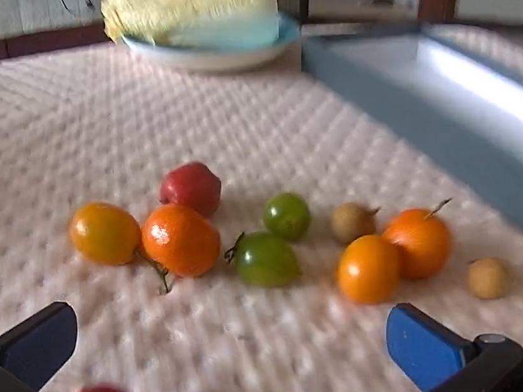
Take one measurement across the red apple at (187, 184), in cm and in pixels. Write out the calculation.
Actual size ≈ 3.3 cm
Opposite edges: (165, 177), (221, 195)
Apparent size = √((221 - 165)² + (195 - 177)²) = 59 px
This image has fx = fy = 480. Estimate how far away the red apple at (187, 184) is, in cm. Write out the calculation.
Distance from the camera = focal length · actual size / apparent size = 480 · 3.3 / 59 = 26.8 cm
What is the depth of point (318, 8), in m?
2.760
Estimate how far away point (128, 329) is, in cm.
20.9
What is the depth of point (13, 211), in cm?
28.3
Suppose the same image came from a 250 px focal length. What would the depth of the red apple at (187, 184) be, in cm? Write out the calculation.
Distance from the camera = focal length · actual size / apparent size = 250 · 3.3 / 59 = 14.0 cm
